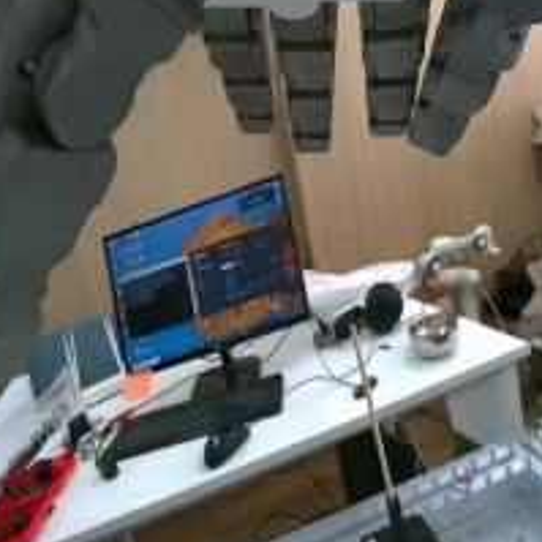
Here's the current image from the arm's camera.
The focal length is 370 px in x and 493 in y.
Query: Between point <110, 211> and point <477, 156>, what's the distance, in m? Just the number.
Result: 2.78
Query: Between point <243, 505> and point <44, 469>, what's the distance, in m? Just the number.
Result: 1.23
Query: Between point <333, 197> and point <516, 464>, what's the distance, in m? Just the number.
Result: 2.34
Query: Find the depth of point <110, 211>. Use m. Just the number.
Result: 2.62
